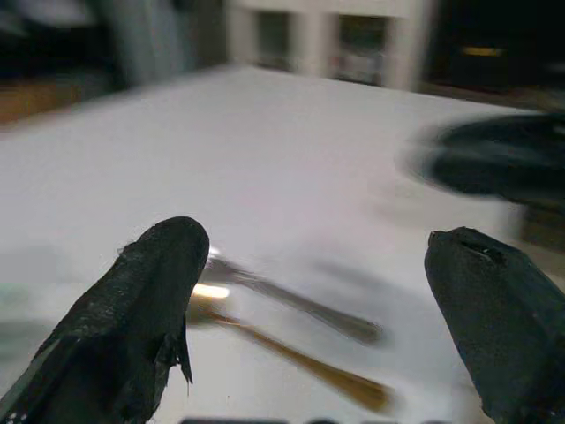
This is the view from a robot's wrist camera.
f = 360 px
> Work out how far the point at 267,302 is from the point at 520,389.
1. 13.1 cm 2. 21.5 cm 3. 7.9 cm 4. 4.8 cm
2.
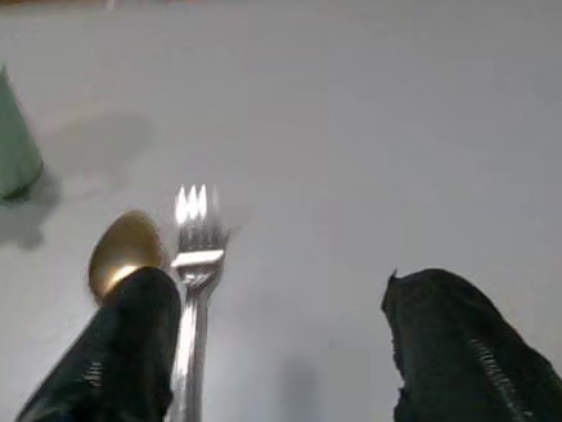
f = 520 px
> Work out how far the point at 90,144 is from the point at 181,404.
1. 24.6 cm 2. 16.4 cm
1.
